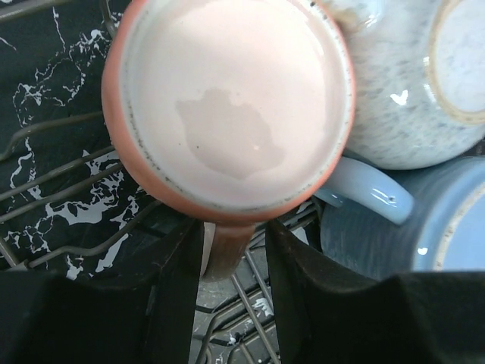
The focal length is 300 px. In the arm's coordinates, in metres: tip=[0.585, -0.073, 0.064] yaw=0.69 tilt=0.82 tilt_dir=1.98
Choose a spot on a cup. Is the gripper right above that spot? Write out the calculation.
Cup: at (442, 233)
Spot straight below the gripper: (233, 221)
Gap right in the picture ≈ 0.073 m
Gap up in the picture ≈ 0.002 m
Picture right, in the arm's axes = (cos(yaw), sin(yaw)) = (cos(0.69), sin(0.69)) = (0.771, 0.637)
Picture up, in the arm's axes = (-sin(yaw), cos(yaw)) = (-0.637, 0.771)
Move = gap right * picture right + gap up * picture up = 0.073 * (0.771, 0.637) + 0.002 * (-0.637, 0.771) = (0.055, 0.048) m
Goal = tip + move = (0.585, -0.073) + (0.055, 0.048) = (0.640, -0.025) m
Length of the move = sqrt(0.055^2 + 0.048^2) = 0.073 m
Lined up (within 0.02 m)? 0.073 >= 0.02, so no
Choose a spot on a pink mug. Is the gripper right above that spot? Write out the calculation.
Pink mug: at (229, 94)
Spot straight below the gripper: (233, 221)
Gap right in the picture ≈ -0.017 m
Gap up in the picture ≈ 0.050 m
Picture right, in the arm's axes = (cos(yaw), sin(yaw)) = (cos(0.69), sin(0.69)) = (0.771, 0.637)
Picture up, in the arm's axes = (-sin(yaw), cos(yaw)) = (-0.637, 0.771)
Move = gap right * picture right + gap up * picture up = -0.017 * (0.771, 0.637) + 0.050 * (-0.637, 0.771) = (-0.045, 0.028) m
Goal = tip + move = (0.585, -0.073) + (-0.045, 0.028) = (0.540, -0.045) m
Length of the move = sqrt((-0.045)^2 + 0.028^2) = 0.053 m
Lined up (within 0.02 m)? 0.053 >= 0.02, so no
